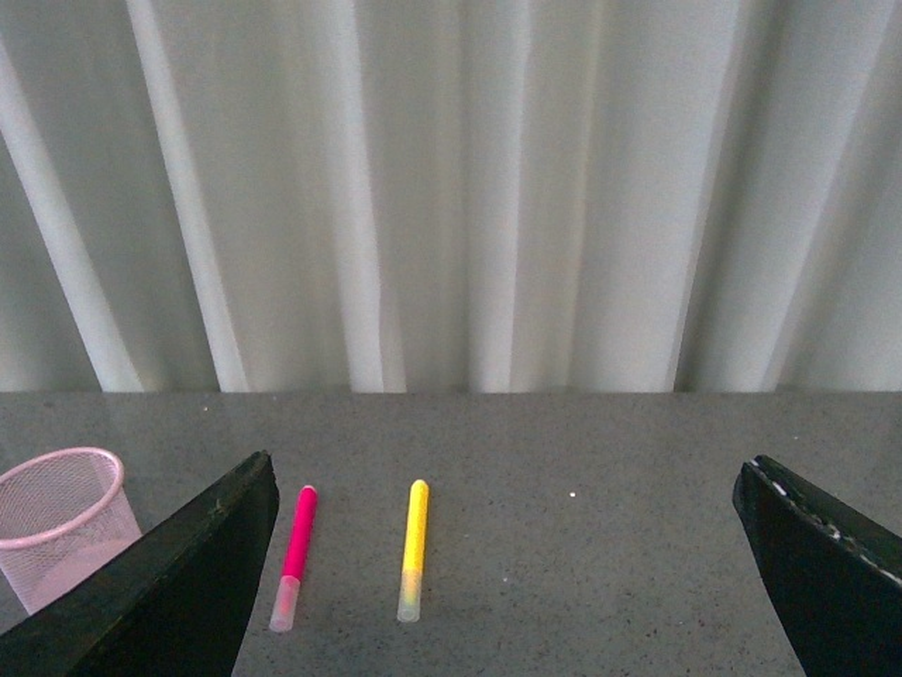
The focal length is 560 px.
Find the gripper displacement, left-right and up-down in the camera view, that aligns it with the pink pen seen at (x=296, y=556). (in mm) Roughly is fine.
Left 128 mm, then down 286 mm.
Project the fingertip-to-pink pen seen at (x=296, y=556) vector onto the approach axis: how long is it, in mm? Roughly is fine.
214 mm.
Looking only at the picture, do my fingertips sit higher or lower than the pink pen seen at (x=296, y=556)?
Higher.
